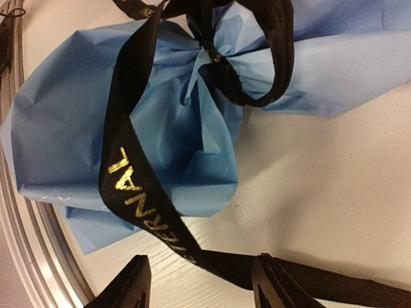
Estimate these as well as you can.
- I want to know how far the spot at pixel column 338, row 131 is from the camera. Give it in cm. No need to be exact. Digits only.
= 14
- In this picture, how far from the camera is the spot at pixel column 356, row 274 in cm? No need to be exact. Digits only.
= 12
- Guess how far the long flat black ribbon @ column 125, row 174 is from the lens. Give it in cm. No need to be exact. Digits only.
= 8
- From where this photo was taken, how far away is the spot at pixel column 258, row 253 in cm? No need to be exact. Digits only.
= 14
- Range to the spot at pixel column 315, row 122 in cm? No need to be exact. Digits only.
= 15
